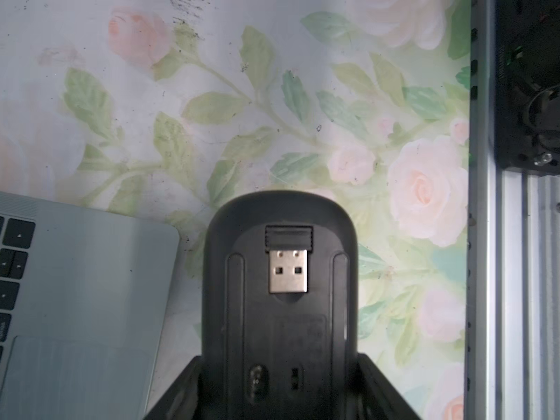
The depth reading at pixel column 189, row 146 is 18.3 cm.
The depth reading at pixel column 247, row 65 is 19.8 cm.
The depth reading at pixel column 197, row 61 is 19.1 cm.
